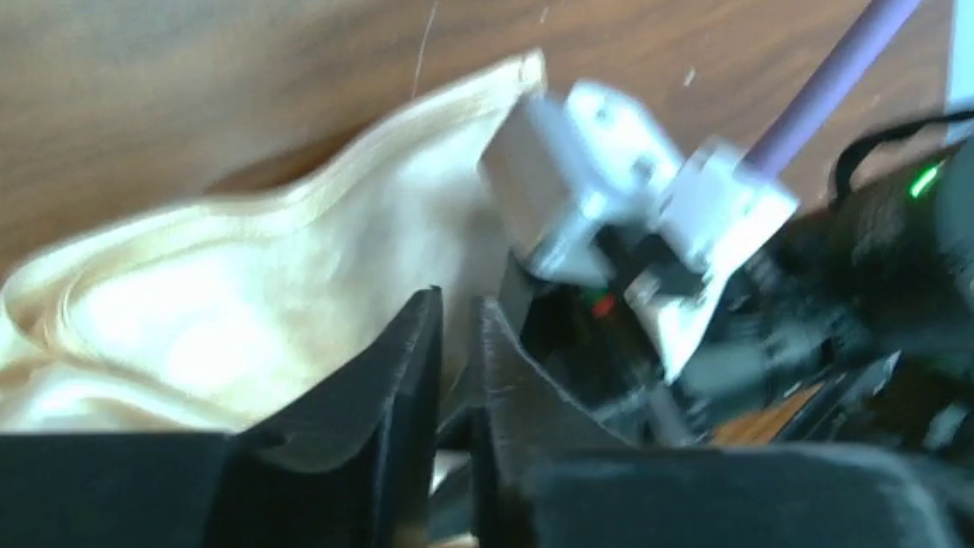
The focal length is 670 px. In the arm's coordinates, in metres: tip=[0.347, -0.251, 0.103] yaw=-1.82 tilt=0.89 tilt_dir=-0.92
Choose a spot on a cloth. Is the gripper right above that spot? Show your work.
Cloth: pixel (190, 315)
Going straight down, the gripper lands at: (296, 229)
Offset right in the picture ≈ -0.035 m
Offset up in the picture ≈ -0.022 m
Picture right, in the arm's axes = (cos(yaw), sin(yaw)) = (cos(-1.82), sin(-1.82)) = (-0.247, -0.969)
Picture up, in the arm's axes = (-sin(yaw), cos(yaw)) = (0.969, -0.247)
Move = offset right * picture right + offset up * picture up = -0.035 * (-0.247, -0.969) + (-0.022) * (0.969, -0.247) = (-0.013, 0.039) m
New position = tip + move = (0.347, -0.251) + (-0.013, 0.039) = (0.334, -0.212) m
Distance to move = sqrt((-0.013)^2 + 0.039^2) = 0.041 m
Lined up (within 0.02 m)? 0.041 >= 0.02, so no
